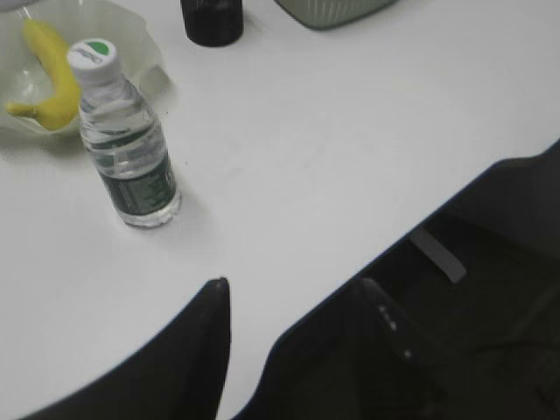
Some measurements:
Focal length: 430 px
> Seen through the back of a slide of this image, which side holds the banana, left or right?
Right
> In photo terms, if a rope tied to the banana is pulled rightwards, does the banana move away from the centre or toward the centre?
Toward the centre
